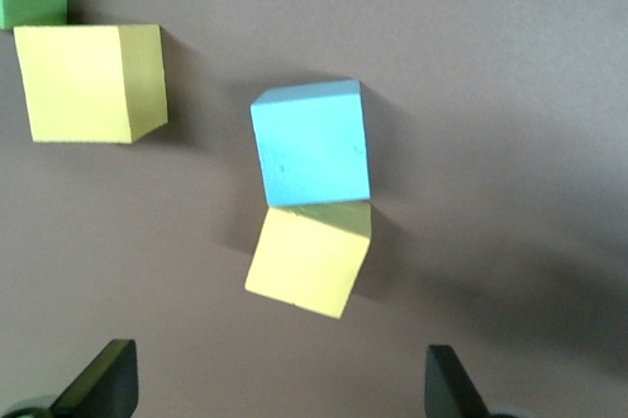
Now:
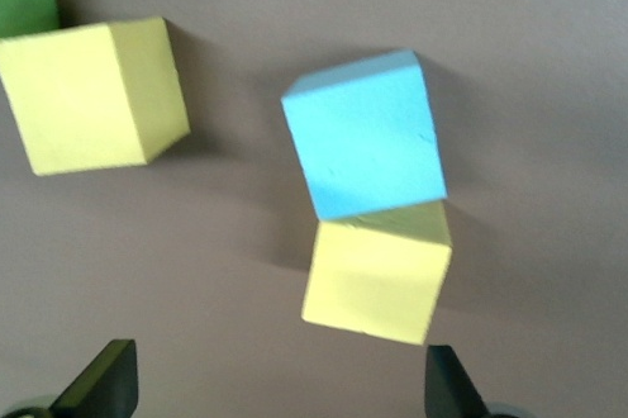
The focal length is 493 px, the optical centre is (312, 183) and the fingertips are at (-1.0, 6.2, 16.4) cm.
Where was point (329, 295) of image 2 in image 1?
[269, 270]
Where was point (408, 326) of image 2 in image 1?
[330, 302]
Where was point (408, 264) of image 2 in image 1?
[335, 250]
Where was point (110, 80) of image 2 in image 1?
[113, 71]
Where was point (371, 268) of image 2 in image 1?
[306, 249]
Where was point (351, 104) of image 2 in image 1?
[304, 117]
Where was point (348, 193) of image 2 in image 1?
[294, 187]
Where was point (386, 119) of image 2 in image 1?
[330, 132]
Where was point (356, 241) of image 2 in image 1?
[296, 226]
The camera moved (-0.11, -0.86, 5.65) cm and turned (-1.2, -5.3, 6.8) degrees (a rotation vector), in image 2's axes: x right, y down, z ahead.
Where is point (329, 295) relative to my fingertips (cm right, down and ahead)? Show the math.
Same point in image 1: (269, 270)
Lens distortion: small
Without the rotation = (269, 270) rotated by (1.2, 5.3, -6.8) degrees = (325, 261)
Disparity in y = 261 - 295 = -34 px
Pixels from centre = 261 - 183 = 78 px
Depth = (focal length * move down - pixels from centre * move ahead) / disparity = (493 * (-0.86) - 78 * 5.65) / (-34) = (-423.98 - 440.7) / (-34) = -864.68 / (-34) = 25.4 cm
Right of the camera = (x - centre x) * depth / focal length = (329 - 312) * 25.4 / 493 = 0.9 cm
Down from the camera = (y - centre y) * depth / focal length = (295 - 183) * 25.4 / 493 = 5.8 cm
Offset = (right, down, depth) - fingertips = (0.9, 5.8, 25.4) - (-1.0, 6.2, 16.4) = (1.9, -0.4, 9.0) cm
Would the fingertips close on that exact spot? no
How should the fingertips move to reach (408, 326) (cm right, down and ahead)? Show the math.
Same point in image 1: (330, 302)
Lens distortion: small
Without the rotation = (330, 302) rotated by (1.2, 5.3, -6.8) degrees = (389, 286)
Disparity in y = 286 - 326 = -40 px
Pixels from centre = 286 - 183 = 103 px
Depth = (focal length * move down - pixels from centre * move ahead) / disparity = (493 * (-0.86) - 103 * 5.65) / (-40) = (-423.98 - 581.95) / (-40) = -1005.93 / (-40) = 25.1 cm
Right of the camera = (x - centre x) * depth / focal length = (408 - 312) * 25.1 / 493 = 4.9 cm
Down from the camera = (y - centre y) * depth / focal length = (326 - 183) * 25.1 / 493 = 7.3 cm
Offset = (right, down, depth) - fingertips = (4.9, 7.3, 25.1) - (-1.0, 6.2, 16.4) = (5.9, 1.1, 8.7) cm
Would the fingertips close on that exact spot? no
